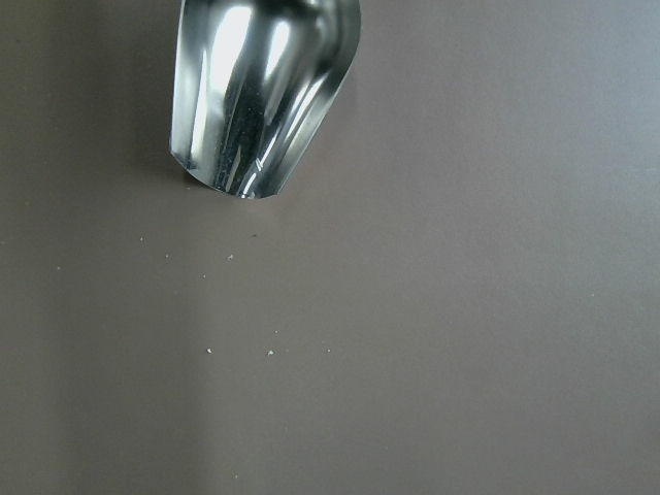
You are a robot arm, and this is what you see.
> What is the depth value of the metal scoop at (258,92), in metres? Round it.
The metal scoop at (258,92) sits about 0.27 metres away.
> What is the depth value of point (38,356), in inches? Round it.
Around 12 inches.
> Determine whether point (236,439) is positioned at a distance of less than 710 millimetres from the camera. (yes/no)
yes
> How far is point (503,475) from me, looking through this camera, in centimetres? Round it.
It's about 33 centimetres away.
